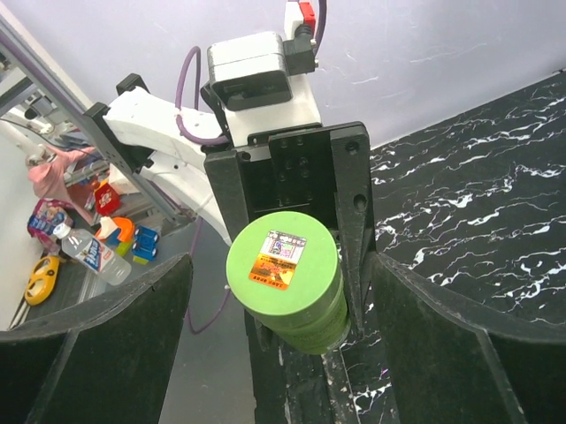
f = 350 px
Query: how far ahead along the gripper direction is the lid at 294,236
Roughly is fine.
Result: 1 centimetre.
